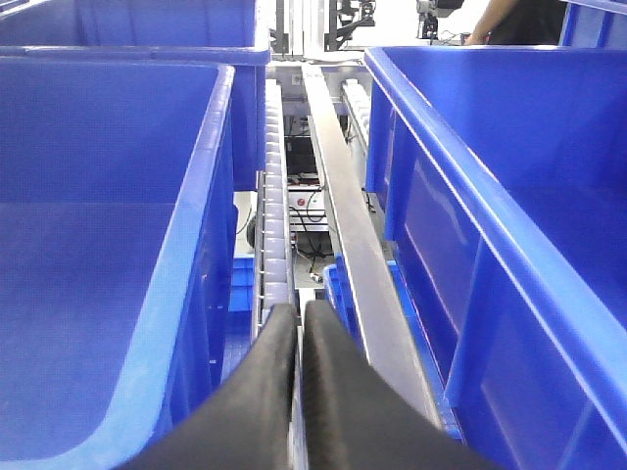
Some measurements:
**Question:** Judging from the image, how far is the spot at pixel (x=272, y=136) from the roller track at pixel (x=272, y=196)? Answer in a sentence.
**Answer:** My estimate is 18.9 centimetres.

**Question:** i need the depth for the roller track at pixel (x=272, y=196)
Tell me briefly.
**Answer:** 59.4 centimetres or so.

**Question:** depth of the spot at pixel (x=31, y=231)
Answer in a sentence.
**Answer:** The spot at pixel (x=31, y=231) sits about 48.0 centimetres away.

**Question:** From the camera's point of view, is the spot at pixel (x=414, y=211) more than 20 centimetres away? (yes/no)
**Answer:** Yes.

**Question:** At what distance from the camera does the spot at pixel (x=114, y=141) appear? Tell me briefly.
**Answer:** Around 49.1 centimetres.

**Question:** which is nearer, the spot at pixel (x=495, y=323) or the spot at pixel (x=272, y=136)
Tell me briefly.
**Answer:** Should be the spot at pixel (x=495, y=323).

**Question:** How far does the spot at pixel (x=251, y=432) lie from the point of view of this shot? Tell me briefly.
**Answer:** Roughly 6.6 centimetres from the viewpoint.

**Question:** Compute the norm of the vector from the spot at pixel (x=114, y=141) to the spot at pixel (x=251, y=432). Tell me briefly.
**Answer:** Looks like 47.4 centimetres.

